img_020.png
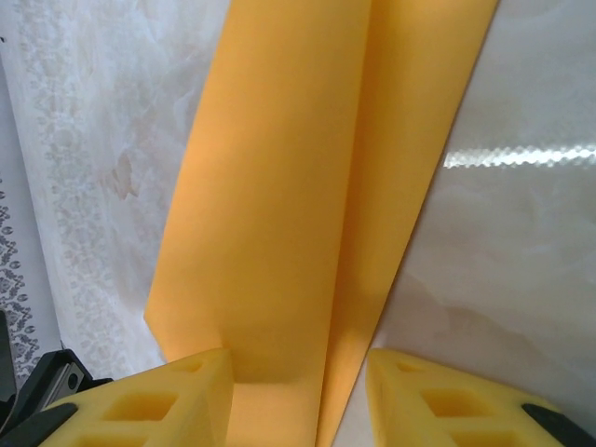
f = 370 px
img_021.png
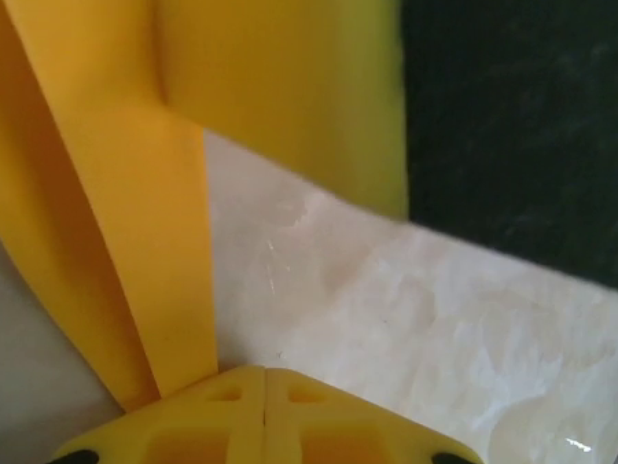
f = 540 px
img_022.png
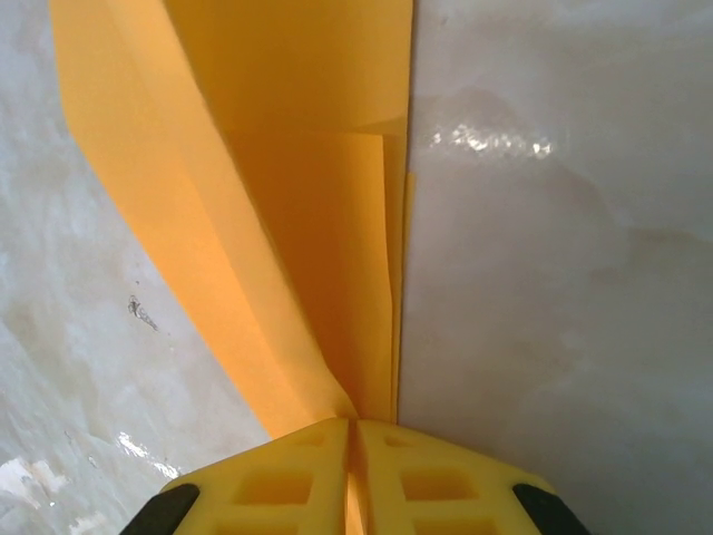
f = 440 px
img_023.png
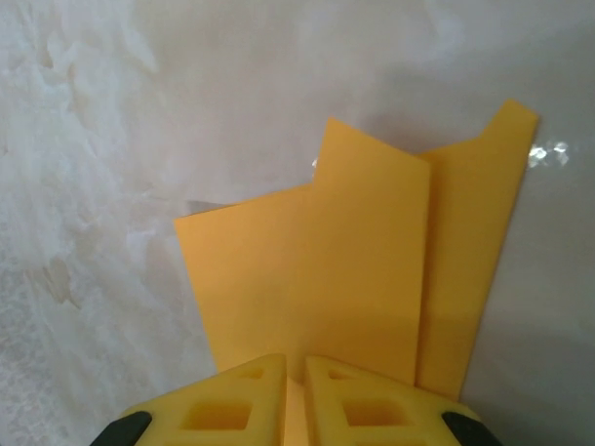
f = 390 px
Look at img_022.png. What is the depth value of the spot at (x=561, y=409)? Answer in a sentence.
The estimated depth of the spot at (x=561, y=409) from the camera is 6.8 centimeters.

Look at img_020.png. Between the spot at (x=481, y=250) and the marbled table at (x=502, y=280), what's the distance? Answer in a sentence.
Between the spot at (x=481, y=250) and the marbled table at (x=502, y=280), the distance is 0.7 centimeters.

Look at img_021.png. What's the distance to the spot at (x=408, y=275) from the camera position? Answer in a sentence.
Measured from the camera, the spot at (x=408, y=275) is 12.5 centimeters away.

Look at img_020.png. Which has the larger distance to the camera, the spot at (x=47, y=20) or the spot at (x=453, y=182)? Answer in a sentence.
As for the spot at (x=47, y=20) and the spot at (x=453, y=182), the farther away is the spot at (x=47, y=20).

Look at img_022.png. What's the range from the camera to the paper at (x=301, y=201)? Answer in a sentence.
The distance between the camera and the paper at (x=301, y=201) comes out to 7.9 centimeters.

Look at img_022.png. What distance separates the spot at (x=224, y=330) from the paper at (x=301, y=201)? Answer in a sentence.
The segment joining the spot at (x=224, y=330) and the paper at (x=301, y=201) has a length of 3.9 centimeters.

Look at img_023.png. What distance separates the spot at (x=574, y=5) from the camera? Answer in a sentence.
The distance from the camera to the spot at (x=574, y=5) is 4.9 centimeters.

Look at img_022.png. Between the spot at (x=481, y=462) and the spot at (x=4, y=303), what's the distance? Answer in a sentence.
Between the spot at (x=481, y=462) and the spot at (x=4, y=303), the distance is 18.2 centimeters.

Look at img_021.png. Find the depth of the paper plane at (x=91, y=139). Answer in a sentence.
Seen from the camera, the paper plane at (x=91, y=139) lies at a depth of 6.6 centimeters.

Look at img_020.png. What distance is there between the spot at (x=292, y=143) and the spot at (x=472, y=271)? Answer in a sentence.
Measured point to point, the spot at (x=292, y=143) and the spot at (x=472, y=271) are 5.3 centimeters apart.

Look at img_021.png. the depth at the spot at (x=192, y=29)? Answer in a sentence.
The distance from the camera to the spot at (x=192, y=29) is 6.1 centimeters.

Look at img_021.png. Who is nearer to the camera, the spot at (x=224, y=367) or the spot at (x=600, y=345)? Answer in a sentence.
Of the spot at (x=224, y=367) and the spot at (x=600, y=345), the lower depth value goes to the spot at (x=224, y=367).

